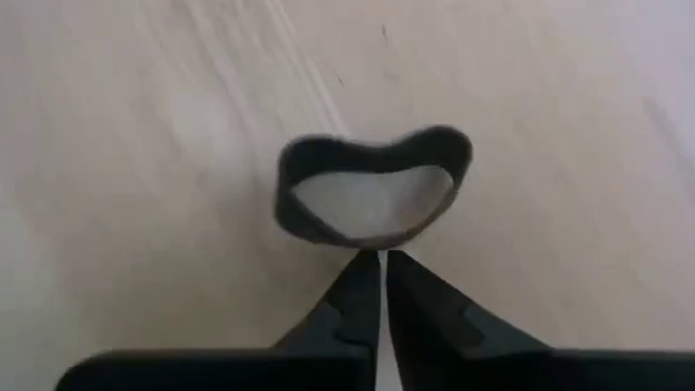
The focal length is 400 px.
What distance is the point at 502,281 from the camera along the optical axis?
4.79 inches

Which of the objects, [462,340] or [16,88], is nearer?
[462,340]

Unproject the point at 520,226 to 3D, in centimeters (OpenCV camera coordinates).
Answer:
(5.4, 1.0, 12.3)

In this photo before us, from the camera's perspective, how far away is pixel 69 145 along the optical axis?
0.11 metres

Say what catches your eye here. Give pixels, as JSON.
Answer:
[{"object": "black rubber band", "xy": [372, 185]}]

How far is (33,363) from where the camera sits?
0.347 feet

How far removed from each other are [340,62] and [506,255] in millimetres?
79

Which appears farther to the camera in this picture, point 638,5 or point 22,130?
point 638,5

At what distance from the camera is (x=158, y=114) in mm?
113

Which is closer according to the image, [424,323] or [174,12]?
[424,323]

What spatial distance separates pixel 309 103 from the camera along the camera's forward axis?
11.8 cm

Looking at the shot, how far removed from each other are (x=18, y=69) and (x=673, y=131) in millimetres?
203

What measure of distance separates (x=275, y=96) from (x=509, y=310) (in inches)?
3.82

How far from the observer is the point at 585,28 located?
0.423 feet

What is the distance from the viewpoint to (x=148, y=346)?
0.11m

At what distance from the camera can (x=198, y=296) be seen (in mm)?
111

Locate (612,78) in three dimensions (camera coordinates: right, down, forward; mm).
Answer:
(88, -39, 129)

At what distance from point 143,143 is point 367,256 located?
0.235ft
